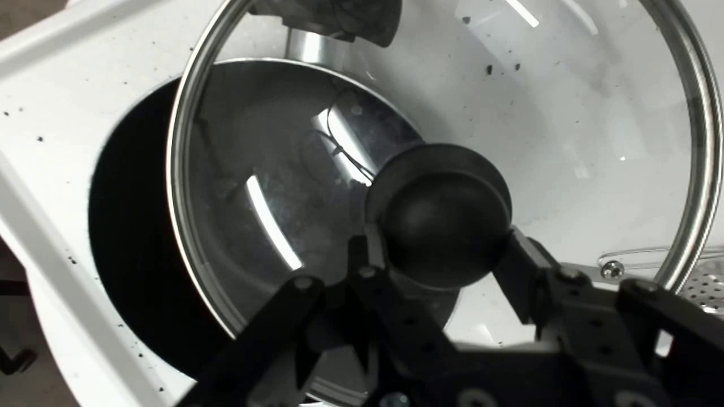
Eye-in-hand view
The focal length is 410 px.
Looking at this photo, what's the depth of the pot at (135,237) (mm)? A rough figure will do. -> around 329 millimetres
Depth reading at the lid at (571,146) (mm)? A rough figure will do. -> around 343 millimetres
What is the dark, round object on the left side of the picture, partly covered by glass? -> A black pan or pot
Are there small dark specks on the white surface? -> Yes, there are
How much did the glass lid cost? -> Can't tell from the photo
